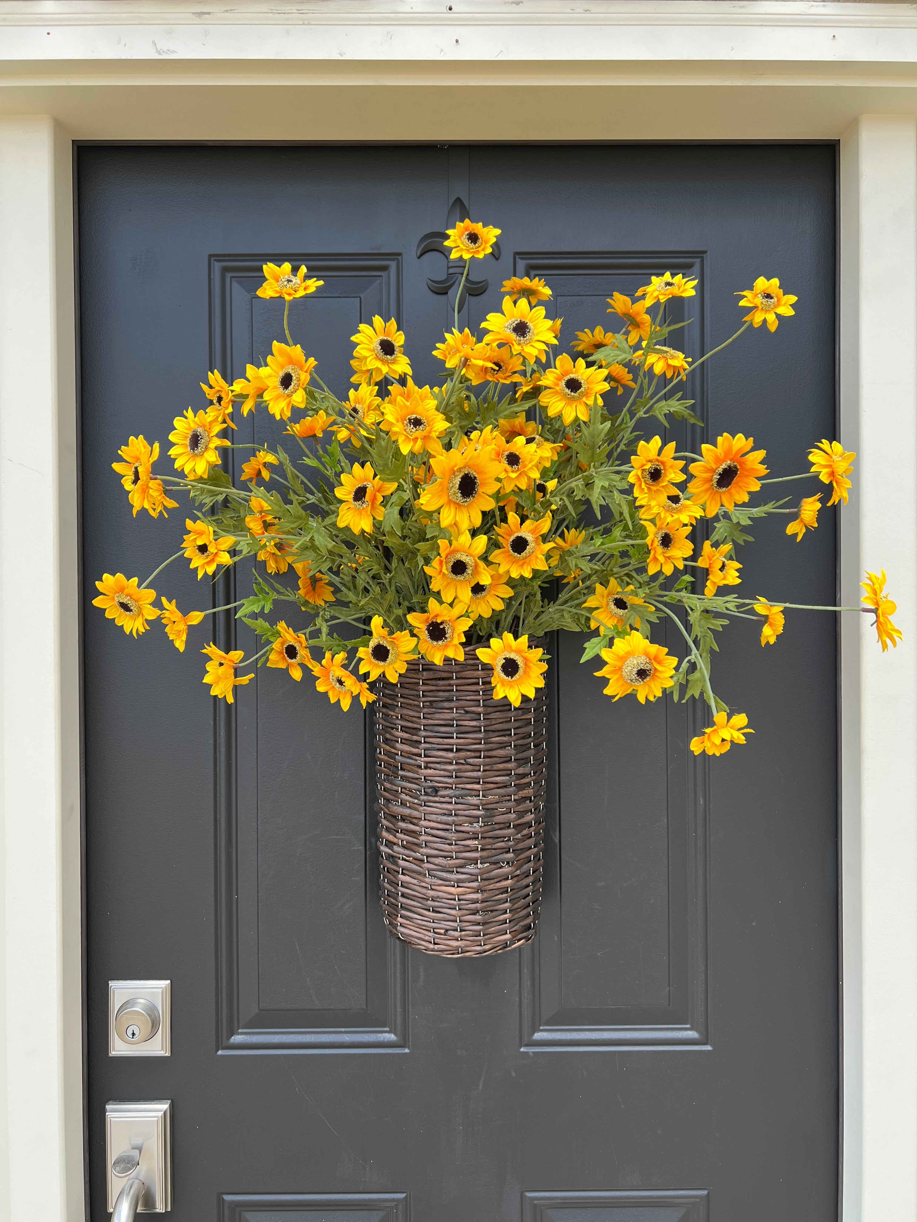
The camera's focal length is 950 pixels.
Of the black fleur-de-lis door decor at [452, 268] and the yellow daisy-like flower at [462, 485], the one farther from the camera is the black fleur-de-lis door decor.
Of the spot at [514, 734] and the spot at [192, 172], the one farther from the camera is the spot at [192, 172].
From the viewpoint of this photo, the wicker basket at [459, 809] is 106.0 cm away.
